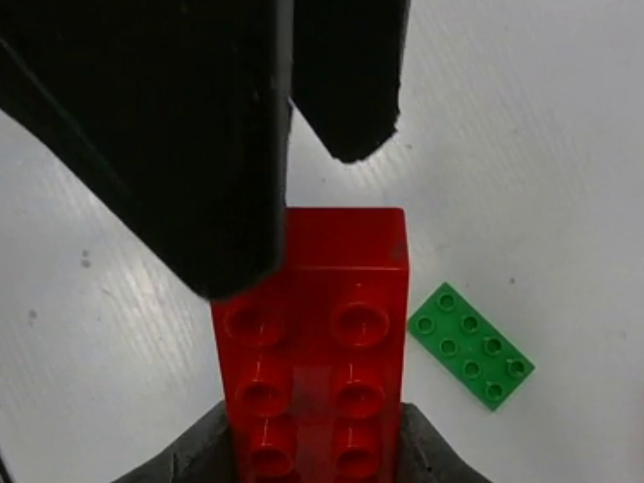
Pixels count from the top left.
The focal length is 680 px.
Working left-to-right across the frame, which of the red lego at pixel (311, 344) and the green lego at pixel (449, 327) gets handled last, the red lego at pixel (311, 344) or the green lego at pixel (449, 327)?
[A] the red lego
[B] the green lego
B
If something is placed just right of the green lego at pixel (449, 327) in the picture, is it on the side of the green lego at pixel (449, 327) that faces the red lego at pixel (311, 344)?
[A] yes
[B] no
B
